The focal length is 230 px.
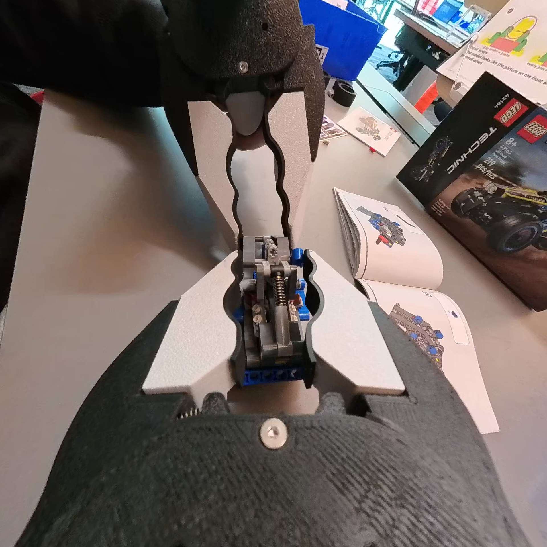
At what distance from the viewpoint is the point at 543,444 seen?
0.643 ft

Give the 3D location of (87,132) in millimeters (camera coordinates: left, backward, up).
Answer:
(177, -218, 134)

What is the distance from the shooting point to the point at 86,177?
19.2 cm

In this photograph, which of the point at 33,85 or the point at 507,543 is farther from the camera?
the point at 33,85

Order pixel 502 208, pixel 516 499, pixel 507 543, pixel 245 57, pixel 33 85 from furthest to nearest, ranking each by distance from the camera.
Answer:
pixel 502 208 > pixel 33 85 > pixel 516 499 > pixel 245 57 > pixel 507 543

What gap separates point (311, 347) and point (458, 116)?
373 millimetres

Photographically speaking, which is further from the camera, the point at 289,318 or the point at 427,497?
the point at 289,318

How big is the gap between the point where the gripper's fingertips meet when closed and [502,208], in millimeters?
313

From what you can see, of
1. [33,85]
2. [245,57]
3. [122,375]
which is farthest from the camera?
[33,85]

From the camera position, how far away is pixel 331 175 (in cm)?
31.7

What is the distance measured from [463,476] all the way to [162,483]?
6.0cm

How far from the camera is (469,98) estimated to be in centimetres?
27.2

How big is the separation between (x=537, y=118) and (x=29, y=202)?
1.531 ft

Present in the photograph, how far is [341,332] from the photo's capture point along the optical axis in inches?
3.11

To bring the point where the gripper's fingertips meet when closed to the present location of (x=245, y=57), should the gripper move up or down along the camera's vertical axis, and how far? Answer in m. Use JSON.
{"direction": "up", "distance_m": 0.108}

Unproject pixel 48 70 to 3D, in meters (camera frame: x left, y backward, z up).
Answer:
(0.211, -0.216, 0.191)

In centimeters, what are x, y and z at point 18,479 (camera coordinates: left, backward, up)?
(11.3, -10.2, -9.1)

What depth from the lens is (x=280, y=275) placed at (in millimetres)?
135

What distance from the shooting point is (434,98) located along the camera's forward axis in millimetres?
2578

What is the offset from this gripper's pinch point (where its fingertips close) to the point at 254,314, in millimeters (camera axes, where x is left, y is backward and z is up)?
(11, 13, -39)

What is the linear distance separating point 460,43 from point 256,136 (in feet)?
7.82

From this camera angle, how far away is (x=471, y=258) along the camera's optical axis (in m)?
0.32

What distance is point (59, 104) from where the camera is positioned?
8.85 inches

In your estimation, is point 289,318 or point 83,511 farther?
point 289,318

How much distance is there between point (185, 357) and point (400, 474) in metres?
0.06

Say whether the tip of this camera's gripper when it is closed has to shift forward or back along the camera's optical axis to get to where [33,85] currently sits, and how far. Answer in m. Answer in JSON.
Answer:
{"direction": "forward", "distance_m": 0.075}

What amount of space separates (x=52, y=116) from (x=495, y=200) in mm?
487
